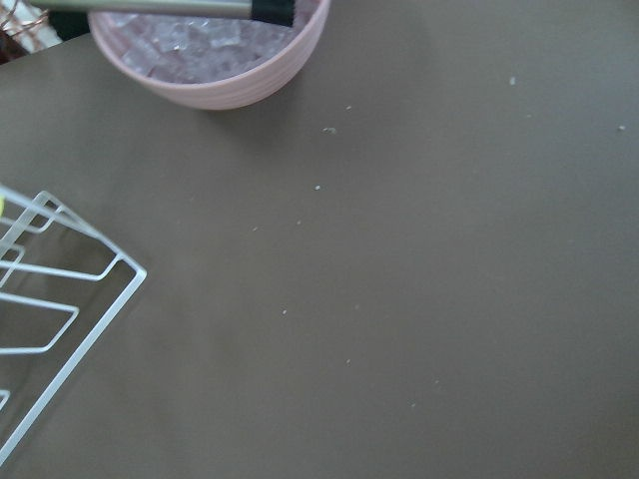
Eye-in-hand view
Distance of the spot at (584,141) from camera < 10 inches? nope
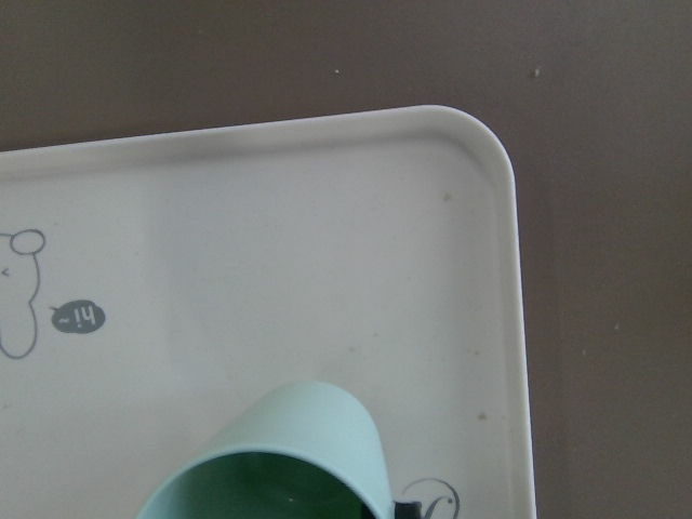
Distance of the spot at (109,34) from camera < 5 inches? nope
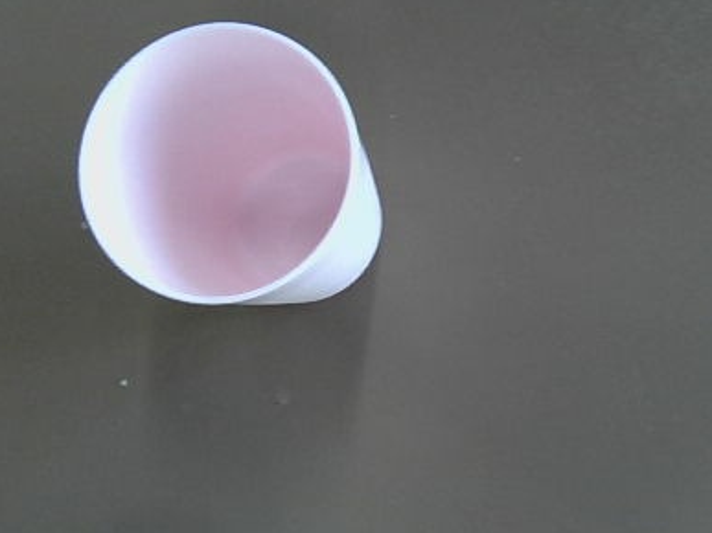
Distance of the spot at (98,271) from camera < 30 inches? yep
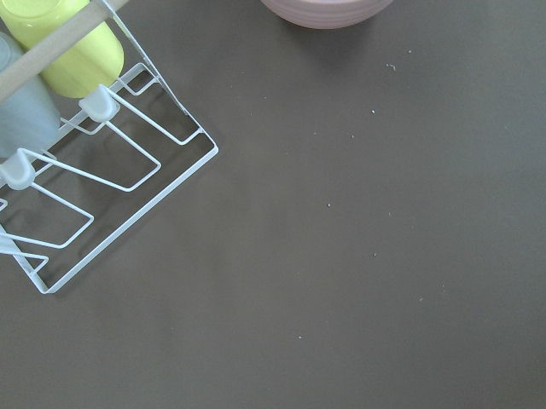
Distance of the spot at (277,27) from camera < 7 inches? nope
